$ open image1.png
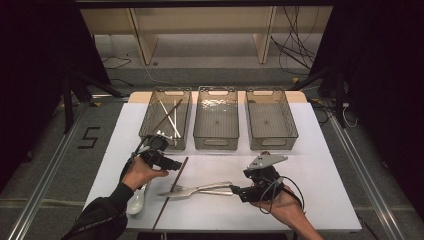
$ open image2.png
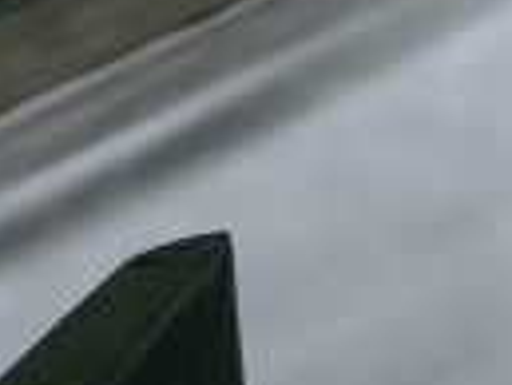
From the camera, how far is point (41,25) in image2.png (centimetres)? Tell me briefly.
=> The camera is 13.6 cm from point (41,25) in image2.png.
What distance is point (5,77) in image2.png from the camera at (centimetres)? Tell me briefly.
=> It's roughly 14.7 cm from the lens.
